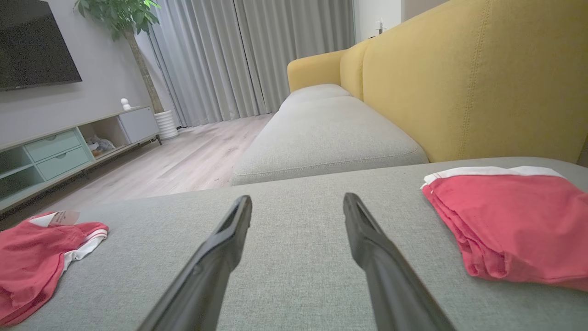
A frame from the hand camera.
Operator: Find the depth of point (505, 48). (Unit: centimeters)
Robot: Approx. 41 cm.
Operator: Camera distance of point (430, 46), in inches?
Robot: Approx. 23 in.
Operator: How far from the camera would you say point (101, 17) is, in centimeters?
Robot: Approx. 247 cm.
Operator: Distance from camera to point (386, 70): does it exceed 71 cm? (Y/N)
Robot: Y.
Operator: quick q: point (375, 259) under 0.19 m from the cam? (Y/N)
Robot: Y.
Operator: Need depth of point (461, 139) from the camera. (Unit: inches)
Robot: Approx. 20 in.
